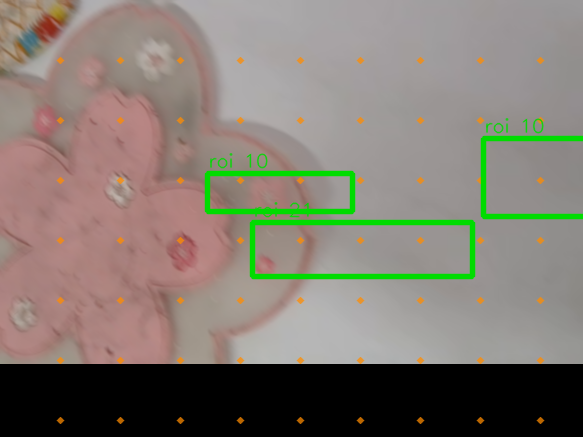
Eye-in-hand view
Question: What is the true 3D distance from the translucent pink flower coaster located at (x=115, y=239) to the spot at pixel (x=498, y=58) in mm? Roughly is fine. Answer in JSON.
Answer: {"value_mm": 142}

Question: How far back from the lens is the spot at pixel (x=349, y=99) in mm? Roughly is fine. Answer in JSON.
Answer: {"value_mm": 171}

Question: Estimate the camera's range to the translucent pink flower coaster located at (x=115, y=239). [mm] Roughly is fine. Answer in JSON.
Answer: {"value_mm": 179}

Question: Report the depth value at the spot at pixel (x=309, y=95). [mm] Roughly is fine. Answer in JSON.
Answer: {"value_mm": 173}

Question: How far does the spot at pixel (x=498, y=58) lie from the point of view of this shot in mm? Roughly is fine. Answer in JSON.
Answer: {"value_mm": 165}

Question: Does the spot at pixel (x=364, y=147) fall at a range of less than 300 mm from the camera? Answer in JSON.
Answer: {"value": true}

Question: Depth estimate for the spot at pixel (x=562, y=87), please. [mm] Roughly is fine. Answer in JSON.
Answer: {"value_mm": 161}

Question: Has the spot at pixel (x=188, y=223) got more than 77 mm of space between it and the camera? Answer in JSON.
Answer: {"value": true}

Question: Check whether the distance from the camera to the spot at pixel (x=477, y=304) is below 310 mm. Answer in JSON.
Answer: {"value": true}

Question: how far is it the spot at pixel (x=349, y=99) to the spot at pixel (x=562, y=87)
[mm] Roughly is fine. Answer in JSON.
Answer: {"value_mm": 67}

